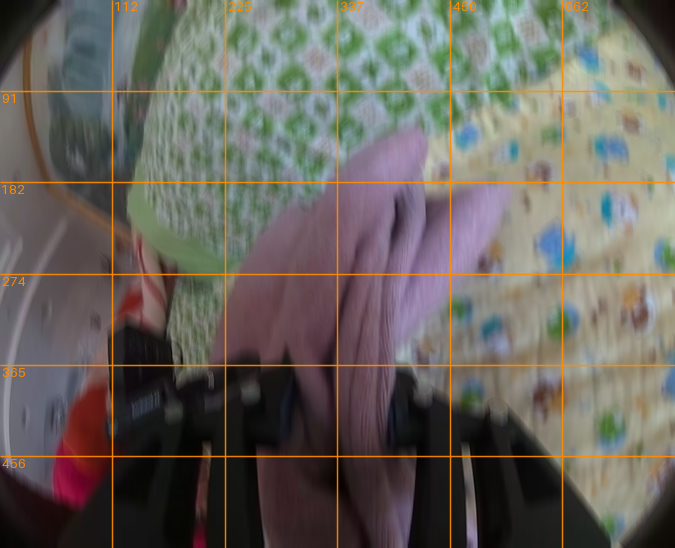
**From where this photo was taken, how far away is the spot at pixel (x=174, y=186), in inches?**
About 16.0 in.

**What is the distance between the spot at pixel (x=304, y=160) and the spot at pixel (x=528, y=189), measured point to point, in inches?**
About 11.3 in.

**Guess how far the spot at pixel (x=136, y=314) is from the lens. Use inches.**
About 24.3 in.

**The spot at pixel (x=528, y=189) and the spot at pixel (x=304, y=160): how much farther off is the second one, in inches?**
About 7.1 in.

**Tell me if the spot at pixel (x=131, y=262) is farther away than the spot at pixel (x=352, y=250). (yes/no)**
Yes.

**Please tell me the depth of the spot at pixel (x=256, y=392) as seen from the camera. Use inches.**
About 3.1 in.

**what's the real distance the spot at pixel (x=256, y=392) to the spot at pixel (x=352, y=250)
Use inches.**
About 2.3 in.

